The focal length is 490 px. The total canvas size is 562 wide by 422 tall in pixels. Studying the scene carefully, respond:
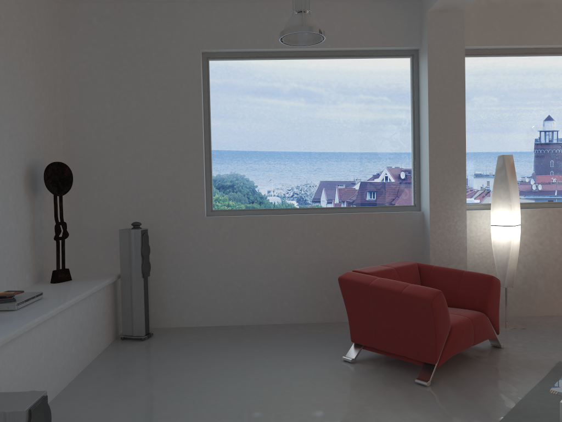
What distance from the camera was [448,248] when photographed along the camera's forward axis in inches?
205

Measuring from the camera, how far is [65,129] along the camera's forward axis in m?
5.22

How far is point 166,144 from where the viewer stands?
526cm

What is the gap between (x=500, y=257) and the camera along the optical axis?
16.5ft

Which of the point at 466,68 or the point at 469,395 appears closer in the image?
the point at 469,395

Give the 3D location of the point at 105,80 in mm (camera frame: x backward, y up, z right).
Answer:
(-5216, 1397, -1885)

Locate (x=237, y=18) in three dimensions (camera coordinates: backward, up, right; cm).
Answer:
(-524, 207, -46)

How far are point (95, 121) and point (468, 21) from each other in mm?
4206

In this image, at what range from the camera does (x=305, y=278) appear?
5359mm

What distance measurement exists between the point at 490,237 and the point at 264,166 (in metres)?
2.64

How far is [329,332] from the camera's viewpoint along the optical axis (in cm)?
499

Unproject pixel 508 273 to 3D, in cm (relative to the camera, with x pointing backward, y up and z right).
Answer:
(-501, -64, 234)

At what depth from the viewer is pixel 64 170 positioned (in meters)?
4.62

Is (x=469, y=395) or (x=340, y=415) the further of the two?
(x=469, y=395)

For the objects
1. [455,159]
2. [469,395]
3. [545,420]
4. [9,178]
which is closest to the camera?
[545,420]

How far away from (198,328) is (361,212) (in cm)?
220

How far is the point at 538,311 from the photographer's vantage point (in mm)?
5460

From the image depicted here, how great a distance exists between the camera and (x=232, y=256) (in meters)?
5.33

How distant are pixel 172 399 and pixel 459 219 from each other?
344cm

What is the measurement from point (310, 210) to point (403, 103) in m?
1.60

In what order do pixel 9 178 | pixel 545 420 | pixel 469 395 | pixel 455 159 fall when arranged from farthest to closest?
1. pixel 455 159
2. pixel 9 178
3. pixel 469 395
4. pixel 545 420

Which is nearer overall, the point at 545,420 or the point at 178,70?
the point at 545,420

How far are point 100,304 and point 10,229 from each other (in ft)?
3.35
